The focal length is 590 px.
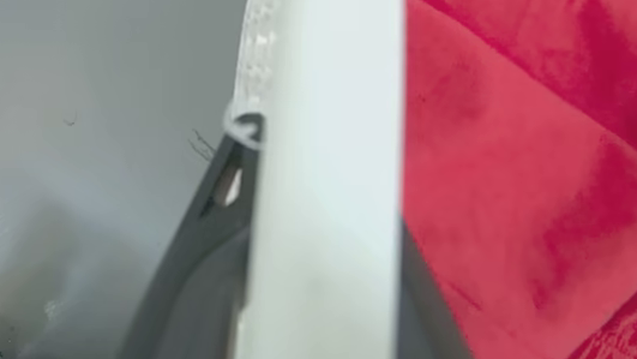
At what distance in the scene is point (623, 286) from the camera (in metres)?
0.128

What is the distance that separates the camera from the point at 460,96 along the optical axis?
0.121 metres

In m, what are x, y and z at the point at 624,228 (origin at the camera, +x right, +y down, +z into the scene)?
(0.064, 0.010, 0.129)

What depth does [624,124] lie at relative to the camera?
147mm

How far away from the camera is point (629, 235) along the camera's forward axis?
5.07 inches

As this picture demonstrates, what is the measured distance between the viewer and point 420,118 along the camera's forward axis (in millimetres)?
122

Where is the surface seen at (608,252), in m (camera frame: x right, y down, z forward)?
(0.060, 0.015, 0.128)

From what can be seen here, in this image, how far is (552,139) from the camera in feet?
0.428

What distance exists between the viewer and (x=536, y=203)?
0.130 metres

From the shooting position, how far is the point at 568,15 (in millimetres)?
129

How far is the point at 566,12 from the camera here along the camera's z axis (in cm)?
12.9

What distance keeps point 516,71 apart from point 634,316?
67 millimetres

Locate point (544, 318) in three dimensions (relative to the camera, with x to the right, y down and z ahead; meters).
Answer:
(0.045, 0.028, 0.125)
